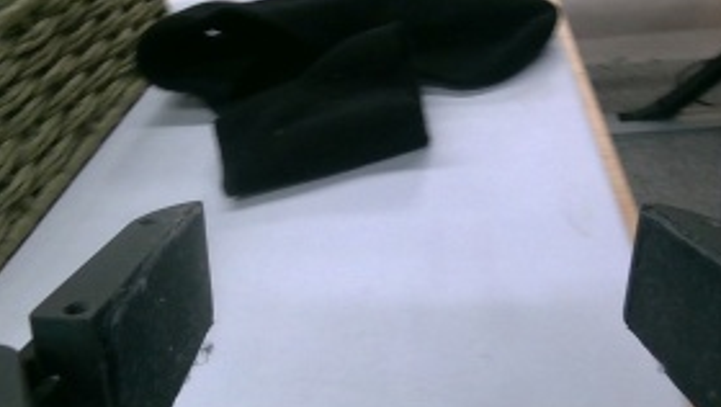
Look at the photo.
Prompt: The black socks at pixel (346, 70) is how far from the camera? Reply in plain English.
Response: Its depth is about 9.3 in.

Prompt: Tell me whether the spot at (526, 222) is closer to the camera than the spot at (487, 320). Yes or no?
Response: No

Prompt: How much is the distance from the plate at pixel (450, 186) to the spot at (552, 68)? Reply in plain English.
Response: No plate in view, so I can't say.

